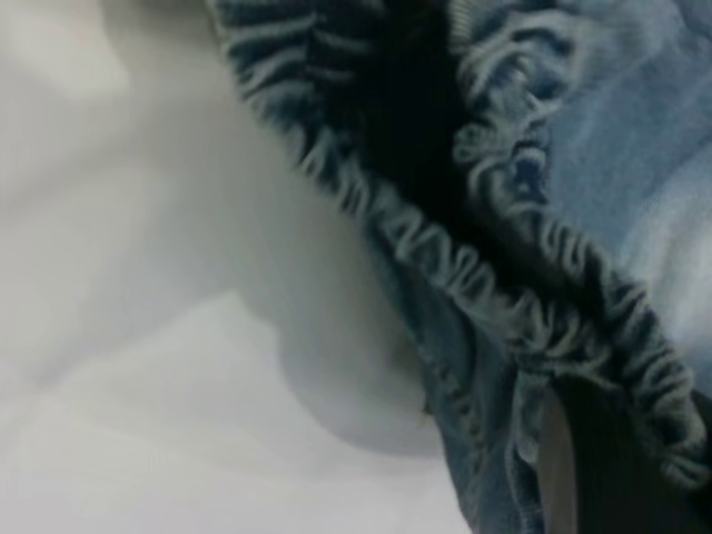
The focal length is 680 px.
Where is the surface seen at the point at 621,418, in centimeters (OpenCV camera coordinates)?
(4.2, 2.3, 11.1)

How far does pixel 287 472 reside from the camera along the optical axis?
20.2 centimetres

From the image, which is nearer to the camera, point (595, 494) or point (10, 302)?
point (595, 494)

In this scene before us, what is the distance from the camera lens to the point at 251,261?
15.8cm

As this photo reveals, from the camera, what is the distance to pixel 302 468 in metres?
0.207

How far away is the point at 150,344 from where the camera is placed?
14.8 cm

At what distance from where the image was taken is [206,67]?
0.130 m

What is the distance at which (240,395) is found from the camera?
0.175 meters

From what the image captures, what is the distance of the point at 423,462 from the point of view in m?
0.259

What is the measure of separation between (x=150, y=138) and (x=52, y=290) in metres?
0.034

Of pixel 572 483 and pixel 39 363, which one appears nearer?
pixel 572 483

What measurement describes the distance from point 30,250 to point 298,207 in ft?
0.195

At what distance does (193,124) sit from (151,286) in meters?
0.035

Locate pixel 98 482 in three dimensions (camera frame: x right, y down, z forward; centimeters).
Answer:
(-6.0, 4.7, 15.5)

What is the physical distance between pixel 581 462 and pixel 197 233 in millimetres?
88

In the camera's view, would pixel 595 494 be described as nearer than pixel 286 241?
Yes

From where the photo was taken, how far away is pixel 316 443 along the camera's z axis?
0.678ft

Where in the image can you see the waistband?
(501, 278)
